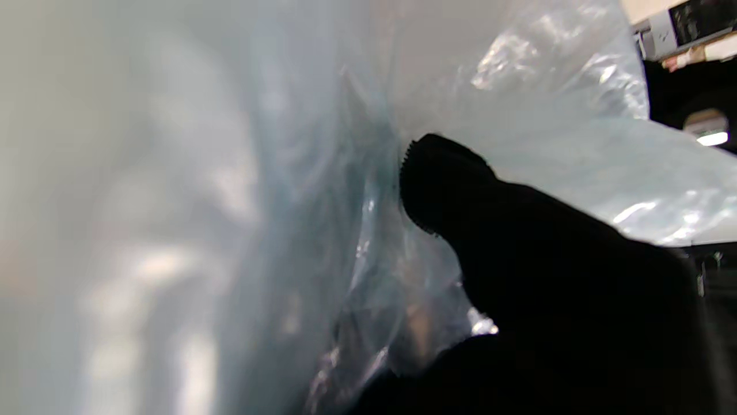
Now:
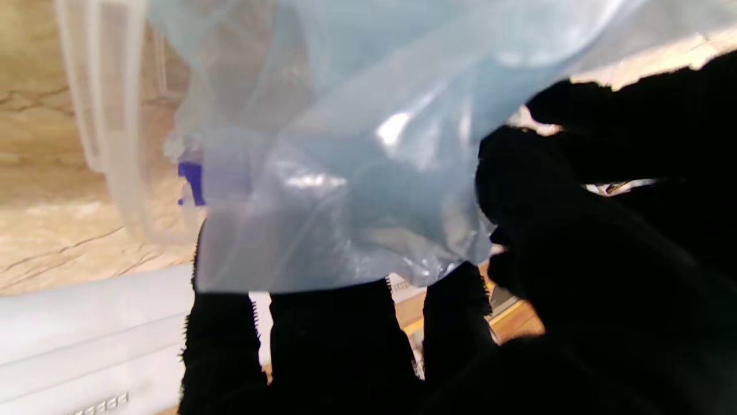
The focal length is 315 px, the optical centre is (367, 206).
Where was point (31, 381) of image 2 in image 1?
out of view
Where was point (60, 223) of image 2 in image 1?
out of view
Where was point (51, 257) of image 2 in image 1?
out of view
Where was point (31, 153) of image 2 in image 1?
out of view
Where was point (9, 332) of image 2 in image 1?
out of view
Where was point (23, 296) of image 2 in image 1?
out of view
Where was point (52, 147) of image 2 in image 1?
out of view
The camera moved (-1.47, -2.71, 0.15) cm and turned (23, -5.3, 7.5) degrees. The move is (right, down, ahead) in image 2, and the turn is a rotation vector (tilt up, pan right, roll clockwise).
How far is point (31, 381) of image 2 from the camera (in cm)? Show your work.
Match in image 1: out of view, so can't triangulate
Depth by eye ~ 23.3 cm
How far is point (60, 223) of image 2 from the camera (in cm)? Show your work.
Match in image 1: out of view, so can't triangulate
Depth by eye ~ 19.2 cm
